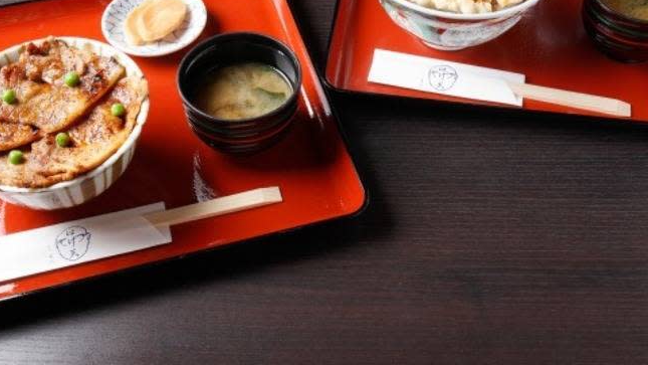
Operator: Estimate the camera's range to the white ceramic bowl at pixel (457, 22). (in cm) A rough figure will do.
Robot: Roughly 89 cm.
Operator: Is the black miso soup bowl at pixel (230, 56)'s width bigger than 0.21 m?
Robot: No.
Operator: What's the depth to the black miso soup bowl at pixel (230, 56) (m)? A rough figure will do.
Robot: Roughly 0.89 m.
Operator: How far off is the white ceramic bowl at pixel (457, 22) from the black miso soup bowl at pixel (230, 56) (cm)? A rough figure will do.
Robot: Roughly 19 cm.
